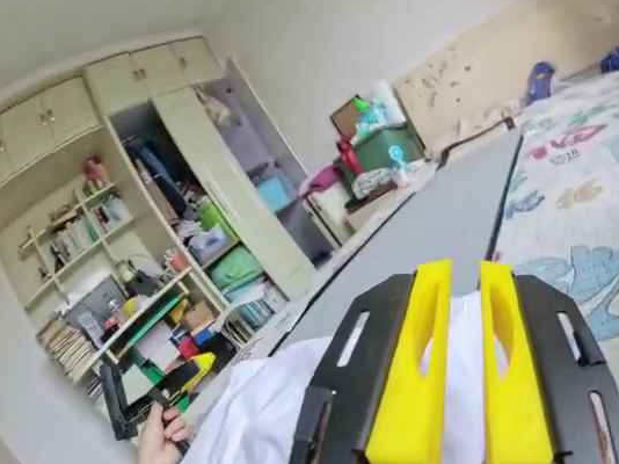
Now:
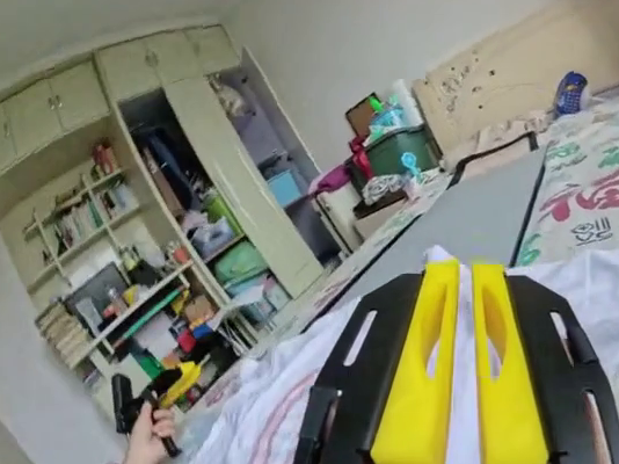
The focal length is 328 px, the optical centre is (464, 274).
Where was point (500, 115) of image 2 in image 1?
[477, 106]
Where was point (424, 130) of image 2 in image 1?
[407, 126]
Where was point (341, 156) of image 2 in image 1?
[329, 157]
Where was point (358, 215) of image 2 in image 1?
[350, 210]
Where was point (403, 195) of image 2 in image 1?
[393, 185]
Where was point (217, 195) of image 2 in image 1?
[210, 202]
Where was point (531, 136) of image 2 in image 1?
[508, 120]
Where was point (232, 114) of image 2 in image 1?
[219, 123]
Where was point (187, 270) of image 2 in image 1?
[185, 277]
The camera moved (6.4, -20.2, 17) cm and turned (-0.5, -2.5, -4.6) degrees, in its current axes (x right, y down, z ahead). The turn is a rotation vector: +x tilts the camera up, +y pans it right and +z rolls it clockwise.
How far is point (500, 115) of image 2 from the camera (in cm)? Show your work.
Match in image 1: (477, 106)
Lens distortion: too large to triangulate
Depth by eye ≈ 294.8 cm
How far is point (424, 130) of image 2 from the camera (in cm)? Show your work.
Match in image 1: (407, 126)
Lens distortion: too large to triangulate
Depth by eye ≈ 330.5 cm
